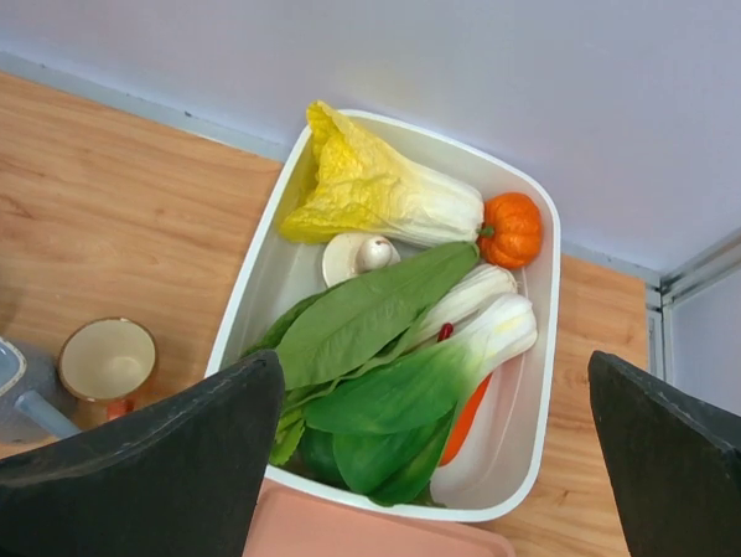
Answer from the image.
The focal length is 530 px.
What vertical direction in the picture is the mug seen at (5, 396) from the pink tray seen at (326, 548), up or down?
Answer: up
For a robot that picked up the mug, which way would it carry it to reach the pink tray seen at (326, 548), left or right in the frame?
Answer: right
